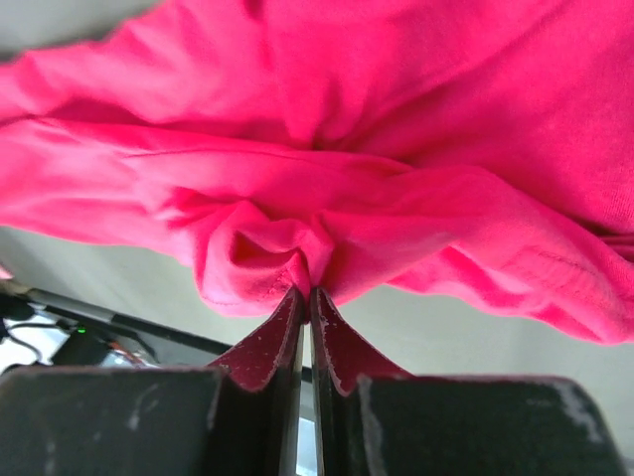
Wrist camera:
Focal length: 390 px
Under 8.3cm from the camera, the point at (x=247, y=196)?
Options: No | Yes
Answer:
No
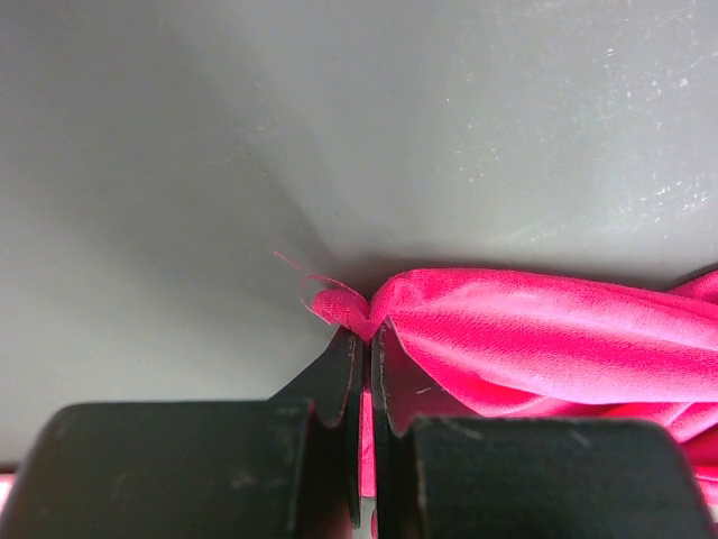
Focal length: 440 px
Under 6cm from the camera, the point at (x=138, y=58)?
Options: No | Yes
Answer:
No
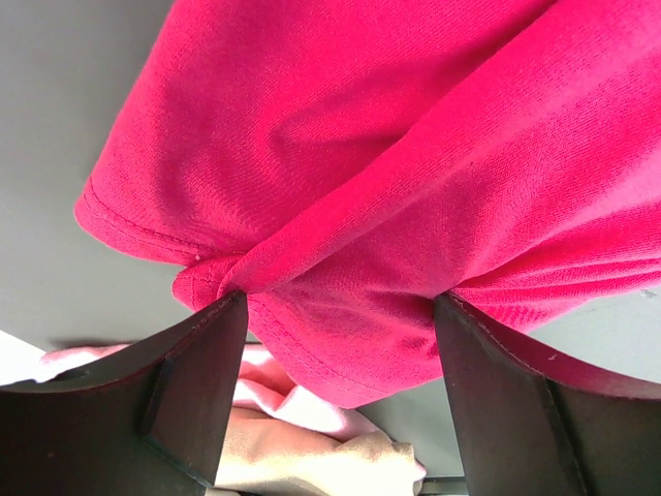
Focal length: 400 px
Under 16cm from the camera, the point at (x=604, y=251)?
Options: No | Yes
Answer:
Yes
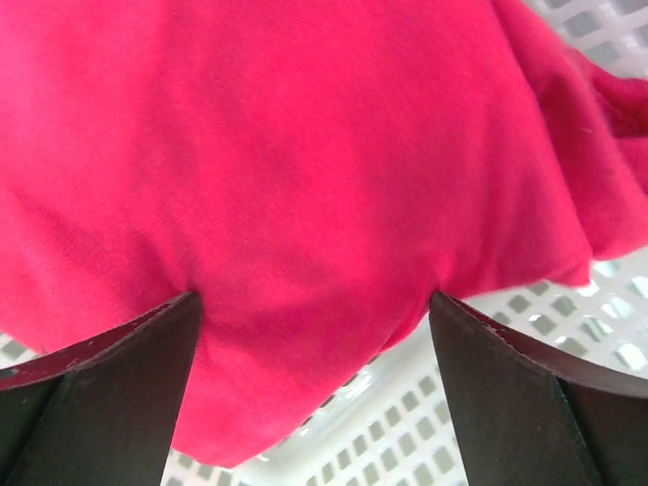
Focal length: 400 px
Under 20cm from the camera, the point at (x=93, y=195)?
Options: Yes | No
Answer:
Yes
